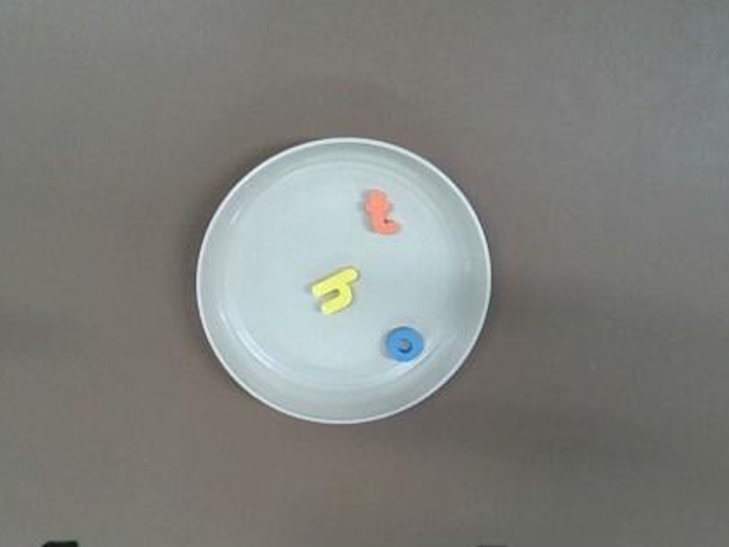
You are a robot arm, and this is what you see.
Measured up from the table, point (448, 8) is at 0.0 centimetres.
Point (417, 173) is 1.8 centimetres above the table.
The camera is 46.1 centimetres above the table.
